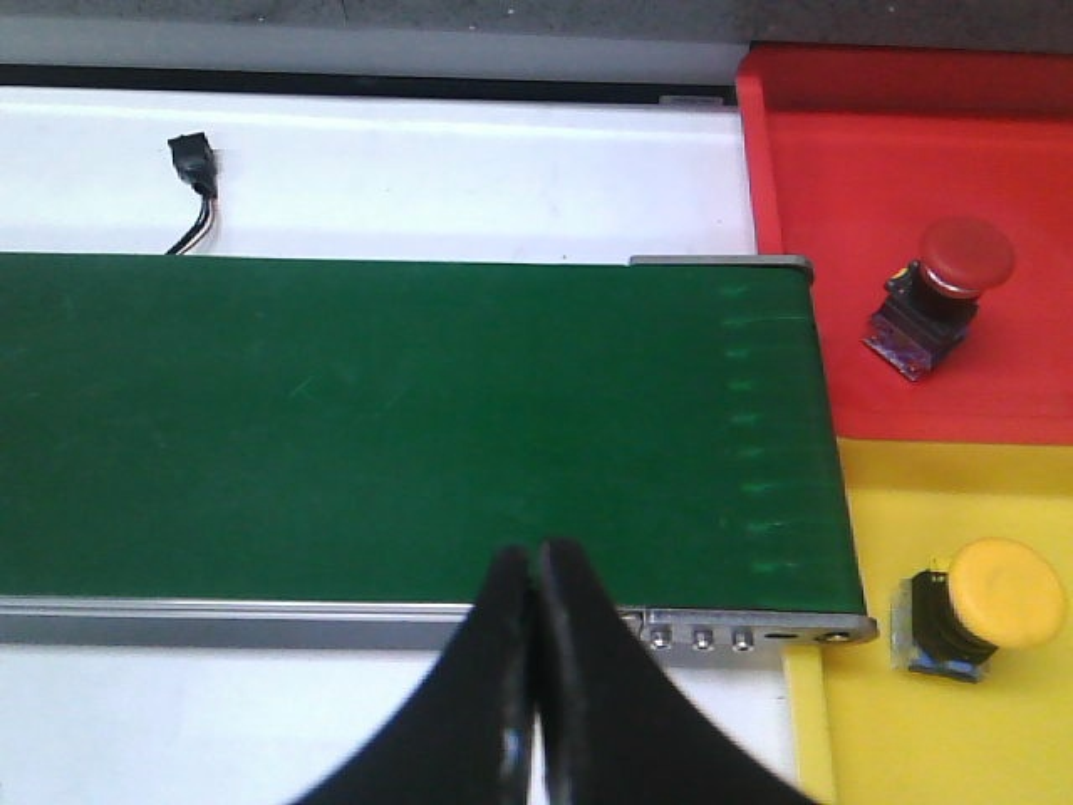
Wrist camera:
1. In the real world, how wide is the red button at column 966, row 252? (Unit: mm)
37mm
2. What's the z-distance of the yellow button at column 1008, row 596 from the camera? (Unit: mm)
276mm
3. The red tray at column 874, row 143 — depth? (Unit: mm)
484mm
